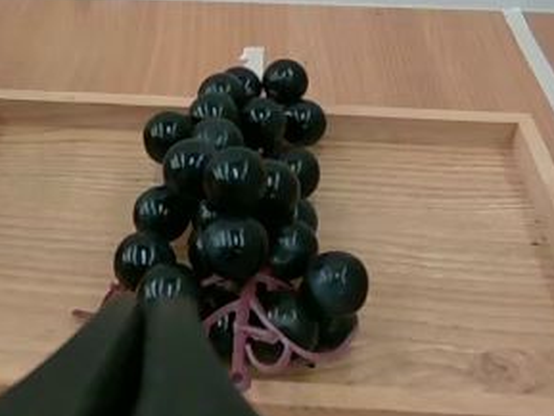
**How far is point <524, 43> from me, looking through this camera (cm)? Round it. Use a full sentence.**
The camera sees point <524, 43> at a depth of 45 cm.

**quick q: point <370, 10> farther from cam than the wooden tray at <459, 259>?**
Yes

**Compute the depth of point <98, 87> in camera coordinates. Report lengths in cm. Round it. Use a full sentence.**
The distance between the lens and point <98, 87> is 39 cm.

**what is distance of point <346, 246> to the camera
Report lengths in cm. Round it. Use a full sentence.**
Point <346, 246> has a depth from the camera of 30 cm.

**Would you say point <311, 133> is behind point <217, 265>, depth-wise, from the camera's view?**
Yes

**Could you estimate how far point <415, 403> is from the camera (cm)? Round it. Use a full sentence.**
The estimated depth of point <415, 403> from the camera is 23 cm.

**Estimate how far the wooden tray at <459, 259> lies from point <370, 10> in the physical scene. Report lengths in cm. Round it. Use a full sentence.**
The distance from point <370, 10> to the wooden tray at <459, 259> is 22 cm.

